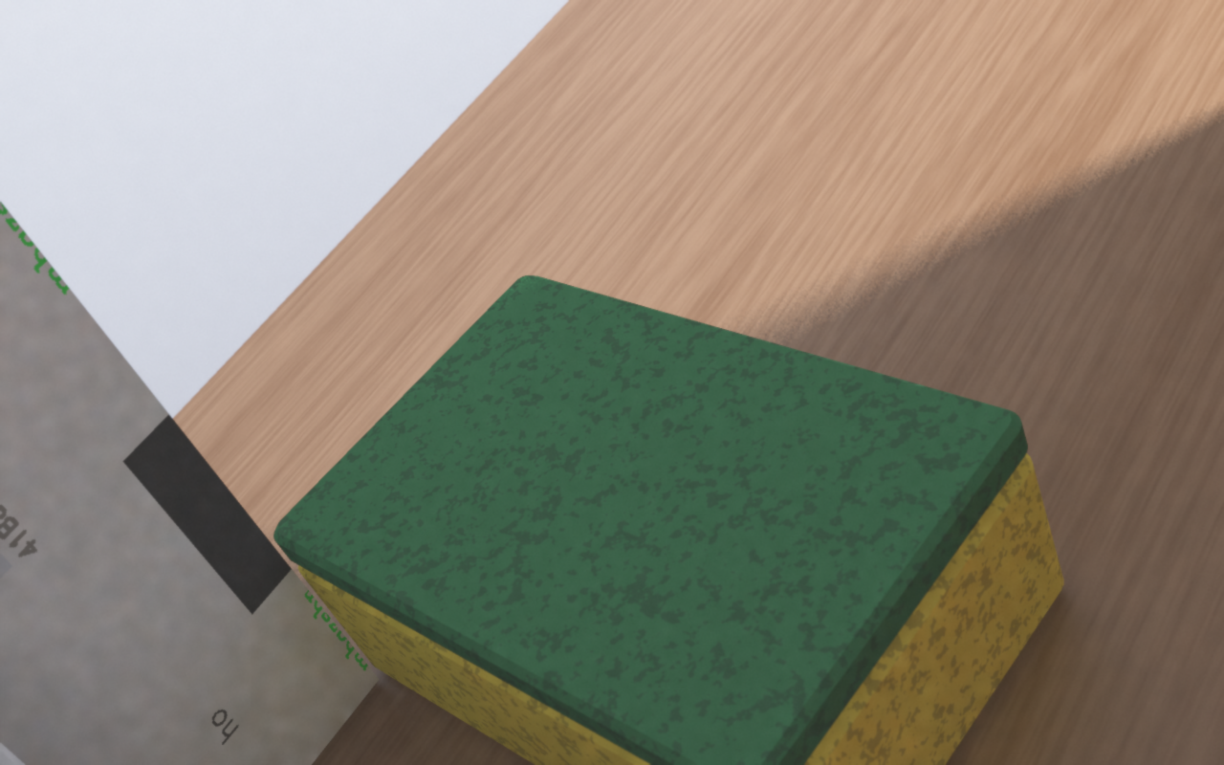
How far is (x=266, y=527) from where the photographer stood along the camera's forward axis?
0.849ft

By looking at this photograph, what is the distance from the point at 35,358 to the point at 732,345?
0.086 m

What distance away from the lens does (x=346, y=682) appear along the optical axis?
217mm

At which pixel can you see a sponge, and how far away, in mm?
(681, 544), 175 mm

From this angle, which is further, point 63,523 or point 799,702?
point 63,523

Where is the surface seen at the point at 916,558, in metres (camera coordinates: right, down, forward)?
(0.033, 0.019, 0.161)

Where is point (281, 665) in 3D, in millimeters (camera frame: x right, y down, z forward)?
(-46, 39, 207)

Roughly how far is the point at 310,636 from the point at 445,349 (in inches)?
3.16

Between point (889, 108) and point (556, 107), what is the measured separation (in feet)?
0.263

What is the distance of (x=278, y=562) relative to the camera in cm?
20.3

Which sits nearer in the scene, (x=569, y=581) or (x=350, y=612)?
(x=569, y=581)

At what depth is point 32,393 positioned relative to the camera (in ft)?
0.562

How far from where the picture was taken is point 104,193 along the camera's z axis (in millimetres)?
479

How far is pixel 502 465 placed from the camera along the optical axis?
0.197 m

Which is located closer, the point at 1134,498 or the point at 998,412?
the point at 998,412

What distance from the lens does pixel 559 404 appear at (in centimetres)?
20.1

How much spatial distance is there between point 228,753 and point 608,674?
2.62 inches

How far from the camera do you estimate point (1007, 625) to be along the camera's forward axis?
18.0 centimetres
